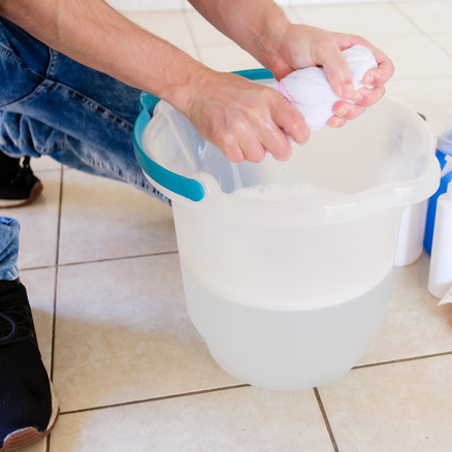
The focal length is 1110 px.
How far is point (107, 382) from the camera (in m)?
1.23
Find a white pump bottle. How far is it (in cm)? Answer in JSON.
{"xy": [451, 228], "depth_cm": 131.6}
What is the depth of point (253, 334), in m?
1.16
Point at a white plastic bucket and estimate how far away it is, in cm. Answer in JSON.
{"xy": [290, 246], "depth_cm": 110.4}
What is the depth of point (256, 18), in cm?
125.4
